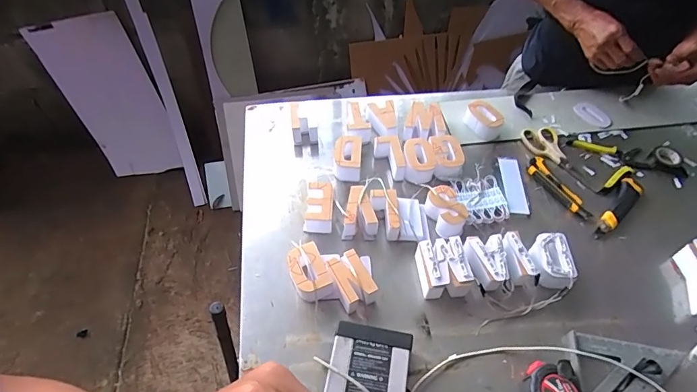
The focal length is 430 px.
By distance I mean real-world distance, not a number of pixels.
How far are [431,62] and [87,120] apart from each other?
4.928 feet

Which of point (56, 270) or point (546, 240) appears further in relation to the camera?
point (56, 270)

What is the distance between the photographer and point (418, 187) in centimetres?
83.6

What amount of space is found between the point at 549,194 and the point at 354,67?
106.0cm

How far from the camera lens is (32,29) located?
1.58 metres

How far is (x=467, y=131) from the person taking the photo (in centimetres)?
95.0

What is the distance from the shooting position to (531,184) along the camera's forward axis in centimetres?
86.0

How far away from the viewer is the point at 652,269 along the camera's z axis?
0.77m

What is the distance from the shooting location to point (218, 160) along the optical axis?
1812 mm

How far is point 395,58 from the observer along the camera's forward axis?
167.9 cm

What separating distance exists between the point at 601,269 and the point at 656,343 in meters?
0.14

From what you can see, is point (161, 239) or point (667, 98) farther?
point (161, 239)

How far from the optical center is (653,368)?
0.65 meters

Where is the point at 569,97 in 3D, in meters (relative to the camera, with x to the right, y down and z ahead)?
(0.532, -0.237, 1.042)

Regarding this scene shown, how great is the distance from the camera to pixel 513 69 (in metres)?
1.13

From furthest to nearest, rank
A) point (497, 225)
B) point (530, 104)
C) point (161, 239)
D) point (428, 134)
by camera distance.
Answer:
point (161, 239)
point (530, 104)
point (428, 134)
point (497, 225)

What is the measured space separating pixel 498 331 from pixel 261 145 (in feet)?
1.99

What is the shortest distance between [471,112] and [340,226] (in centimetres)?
38.7

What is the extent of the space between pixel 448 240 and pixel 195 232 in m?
1.23

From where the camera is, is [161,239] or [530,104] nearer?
[530,104]

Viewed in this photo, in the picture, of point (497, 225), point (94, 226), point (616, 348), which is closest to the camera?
point (616, 348)

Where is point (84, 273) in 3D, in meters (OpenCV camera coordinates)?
(-1.098, 0.321, 1.805)

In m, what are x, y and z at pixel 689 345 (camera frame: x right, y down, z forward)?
(0.540, 0.237, 0.685)
